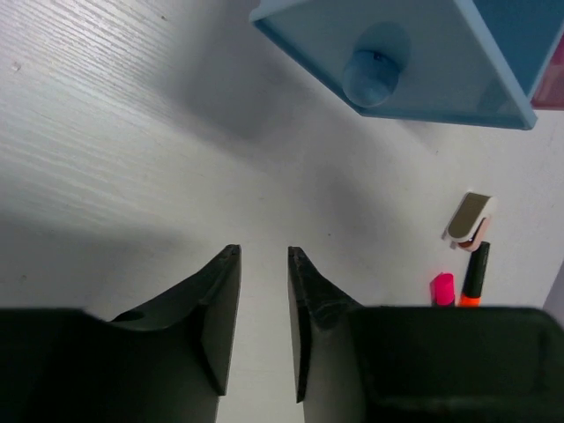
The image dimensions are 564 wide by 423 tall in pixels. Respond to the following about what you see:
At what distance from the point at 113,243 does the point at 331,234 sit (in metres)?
0.172

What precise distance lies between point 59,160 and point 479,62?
0.186 metres

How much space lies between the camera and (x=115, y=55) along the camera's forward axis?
0.177 metres

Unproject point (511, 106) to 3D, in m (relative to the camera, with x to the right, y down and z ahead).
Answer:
(0.072, -0.033, 0.104)

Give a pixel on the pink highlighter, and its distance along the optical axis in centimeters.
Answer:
(443, 288), 40.2 centimeters

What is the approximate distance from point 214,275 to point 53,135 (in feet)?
0.419

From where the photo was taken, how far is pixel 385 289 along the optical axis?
35.9 cm

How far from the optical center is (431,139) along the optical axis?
1.104 ft

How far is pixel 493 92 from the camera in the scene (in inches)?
3.99

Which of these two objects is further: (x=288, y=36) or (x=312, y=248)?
(x=312, y=248)

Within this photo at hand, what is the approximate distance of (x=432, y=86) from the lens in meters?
0.116

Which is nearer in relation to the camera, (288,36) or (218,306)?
(218,306)

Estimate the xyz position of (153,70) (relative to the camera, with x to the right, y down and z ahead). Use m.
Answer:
(-0.067, -0.080, 0.189)

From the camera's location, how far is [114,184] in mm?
193

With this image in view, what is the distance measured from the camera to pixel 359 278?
1.088 feet

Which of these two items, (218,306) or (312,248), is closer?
(218,306)

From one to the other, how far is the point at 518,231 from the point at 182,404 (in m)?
0.577

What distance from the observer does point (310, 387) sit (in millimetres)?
61
